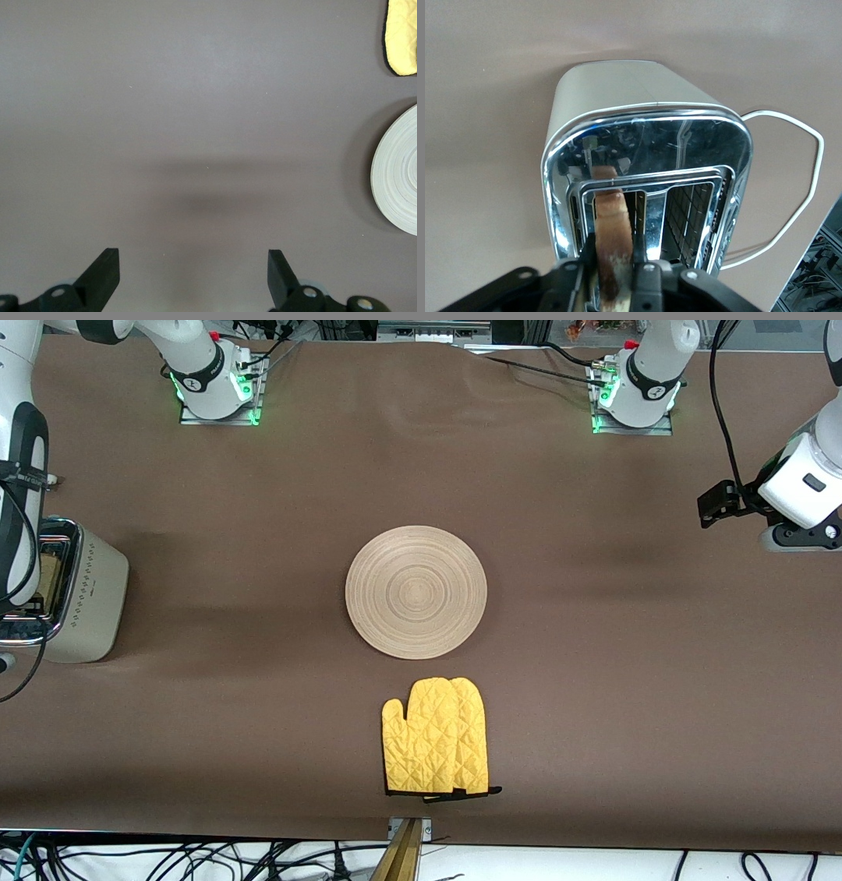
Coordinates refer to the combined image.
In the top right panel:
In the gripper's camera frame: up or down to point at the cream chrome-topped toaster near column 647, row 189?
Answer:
up
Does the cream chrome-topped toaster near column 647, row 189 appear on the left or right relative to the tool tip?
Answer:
right
